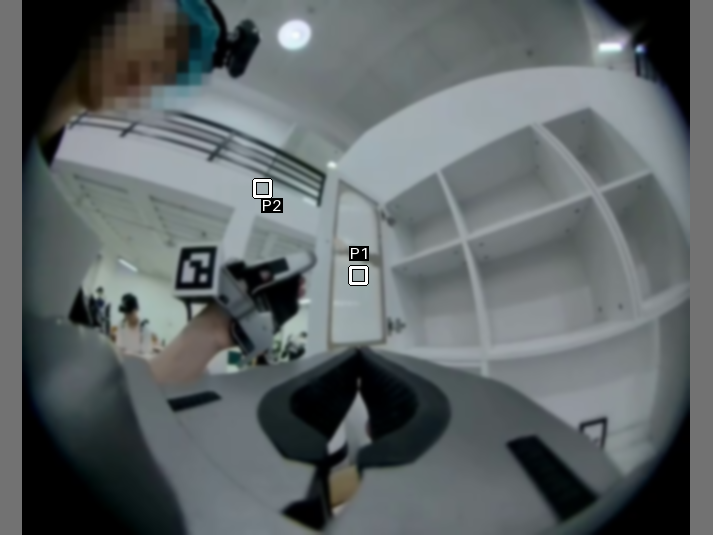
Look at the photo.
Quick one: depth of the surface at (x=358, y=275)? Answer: 48.2 cm
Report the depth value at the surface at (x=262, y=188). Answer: 153.9 cm
